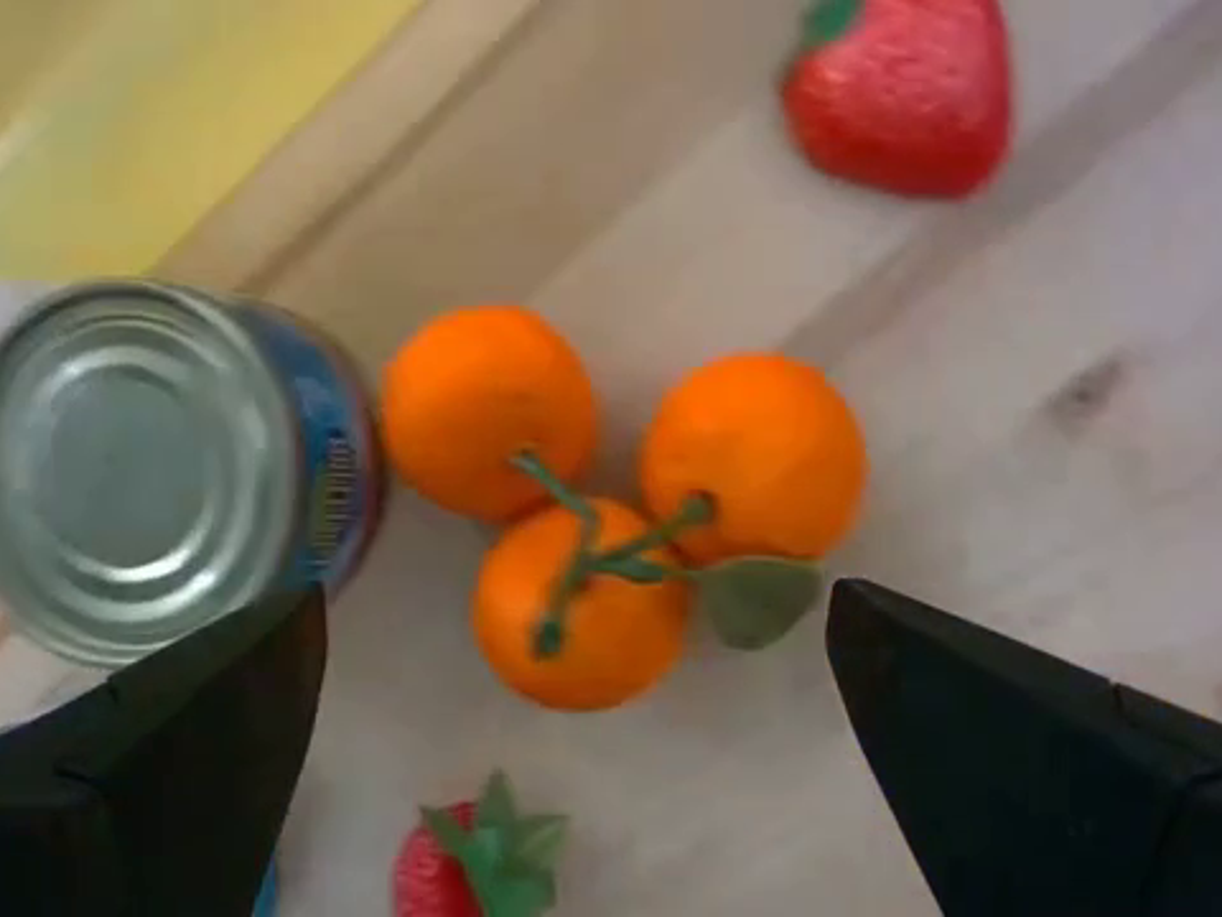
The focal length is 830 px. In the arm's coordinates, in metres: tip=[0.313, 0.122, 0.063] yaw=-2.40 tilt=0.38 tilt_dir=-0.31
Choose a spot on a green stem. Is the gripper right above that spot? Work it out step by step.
Green stem: pixel (586, 554)
Spot straight below the gripper: (604, 571)
Offset right in the image ≈ -0.003 m
Offset up in the image ≈ 0.003 m
Image right, in the arm's axes = (cos(yaw), sin(yaw)) = (cos(-2.40), sin(-2.40)) = (-0.737, -0.675)
Image up, in the arm's axes = (-sin(yaw), cos(yaw)) = (0.675, -0.737)
Move = offset right × image right + offset up × image up = -0.003 × (-0.737, -0.675) + 0.003 × (0.675, -0.737) = (0.004, 0.000) m
Goal = tip + move = (0.313, 0.122) + (0.004, 0.000) = (0.317, 0.122) m
Distance to move = √(0.004² + 0.000²) = 0.004 m
Lined up (within 0.02 m)? 0.004 < 0.02, so yes
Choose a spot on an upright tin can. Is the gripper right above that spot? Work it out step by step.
Upright tin can: pixel (156, 472)
Spot straight below the gripper: (604, 571)
Offset right in the image ≈ -0.088 m
Offset up in the image ≈ 0.017 m
Image right, in the arm's axes = (cos(yaw), sin(yaw)) = (cos(-2.40), sin(-2.40)) = (-0.737, -0.675)
Image up, in the arm's axes = (-sin(yaw), cos(yaw)) = (0.675, -0.737)
Move = offset right × image right + offset up × image up = -0.088 × (-0.737, -0.675) + 0.017 × (0.675, -0.737) = (0.076, 0.047) m
Goal = tip + move = (0.313, 0.122) + (0.076, 0.047) = (0.389, 0.169) m
Distance to move = √(0.076² + 0.047²) = 0.089 m
Lined up (within 0.02 m)? 0.089 ≥ 0.02, so no
